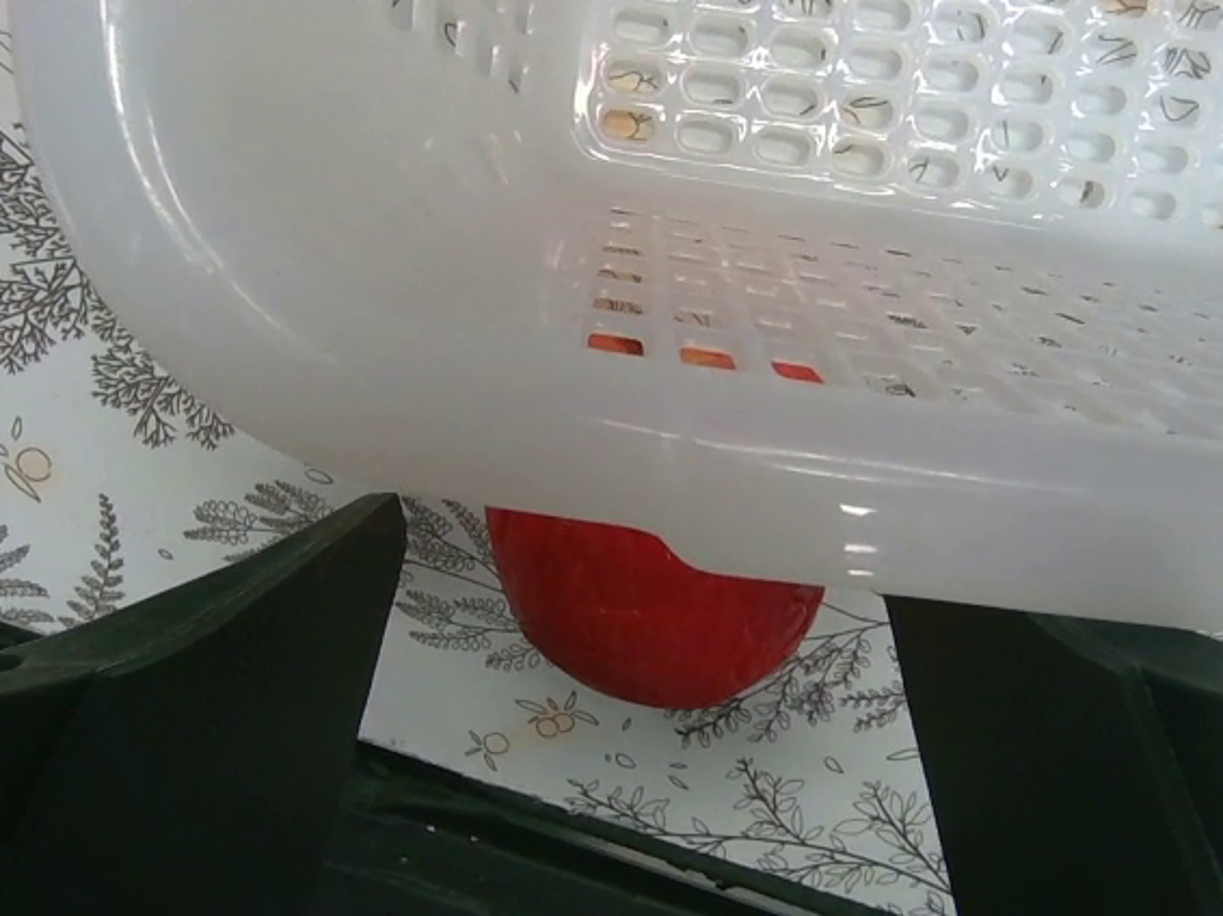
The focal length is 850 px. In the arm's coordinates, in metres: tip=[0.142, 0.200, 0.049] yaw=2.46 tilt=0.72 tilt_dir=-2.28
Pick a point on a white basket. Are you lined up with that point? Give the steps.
White basket: at (969, 154)
Where the gripper would land if it went straight down: (635, 467)
Offset right in the image: about 0.070 m
Offset up in the image: about 0.067 m
Image right, in the arm's axes = (cos(yaw), sin(yaw)) = (cos(2.46), sin(2.46)) = (-0.777, 0.630)
Image up, in the arm's axes = (-sin(yaw), cos(yaw)) = (-0.630, -0.777)
Move = offset right * image right + offset up * image up = 0.070 * (-0.777, 0.630) + 0.067 * (-0.630, -0.777) = (-0.097, -0.008) m
Goal = tip + move = (0.142, 0.200) + (-0.097, -0.008) = (0.045, 0.192) m
Distance to move = sqrt((-0.097)^2 + (-0.008)^2) = 0.097 m
Lined up (within 0.02 m)? 0.097 >= 0.02, so no
